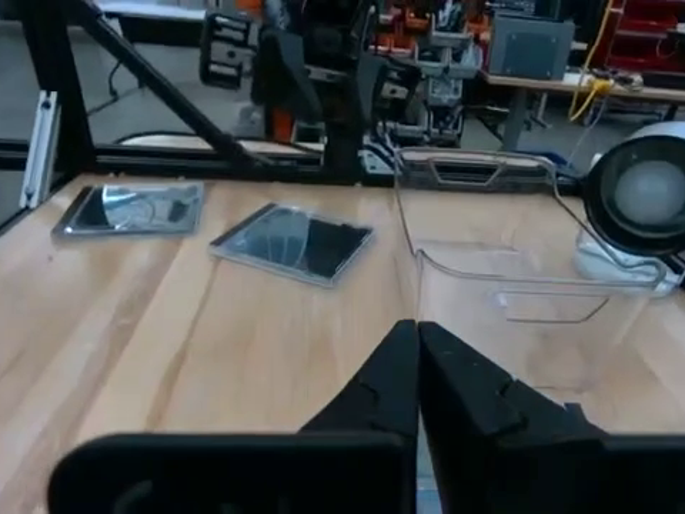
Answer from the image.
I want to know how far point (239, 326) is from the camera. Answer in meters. 0.391 meters
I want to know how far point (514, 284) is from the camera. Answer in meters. 0.465 meters
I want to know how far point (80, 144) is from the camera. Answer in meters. 0.629 meters
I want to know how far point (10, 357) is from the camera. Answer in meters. 0.348 meters
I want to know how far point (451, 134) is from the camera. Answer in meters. 2.206 meters
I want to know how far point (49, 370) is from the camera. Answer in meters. 0.339 meters
